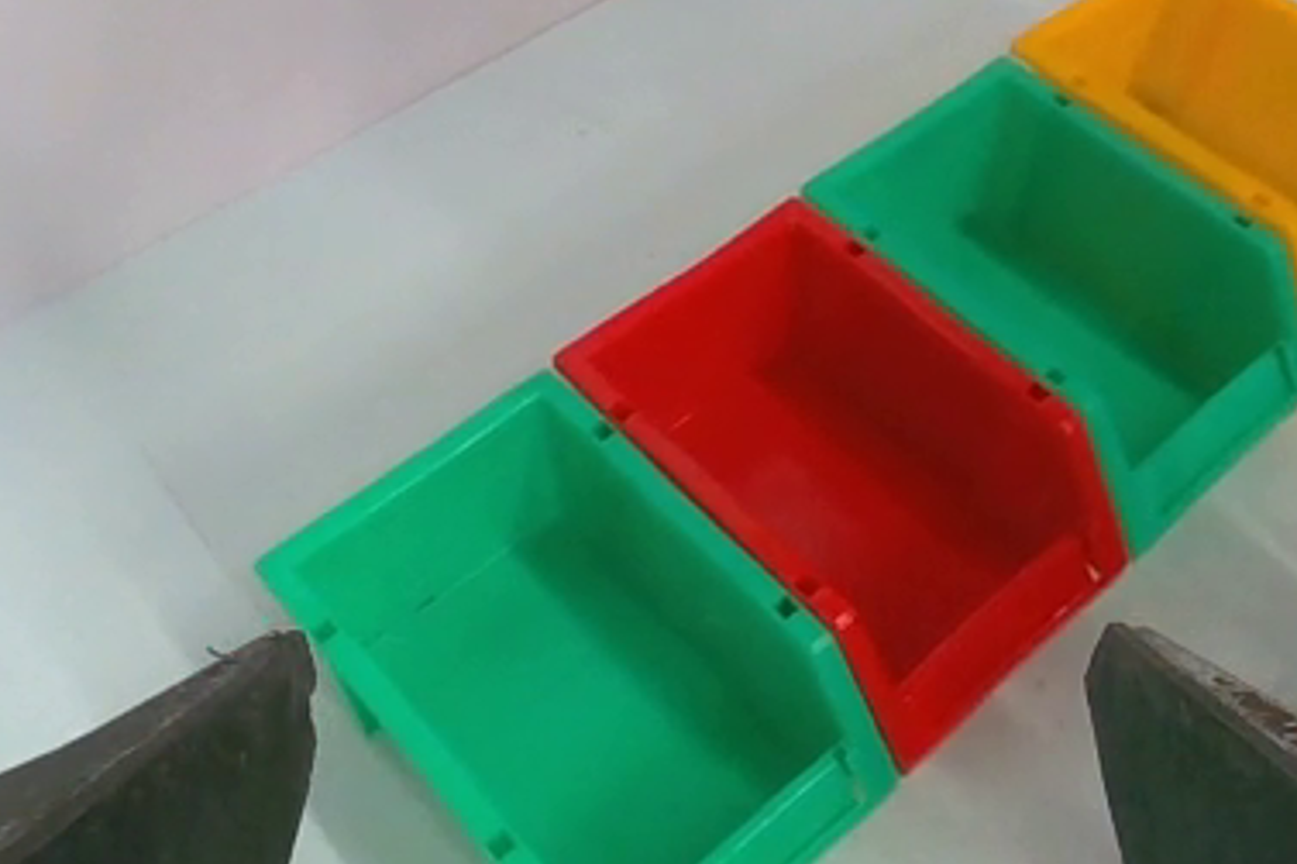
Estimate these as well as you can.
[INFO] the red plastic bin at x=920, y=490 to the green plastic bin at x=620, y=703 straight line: 14.9 centimeters
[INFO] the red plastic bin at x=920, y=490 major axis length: 18.4 centimeters
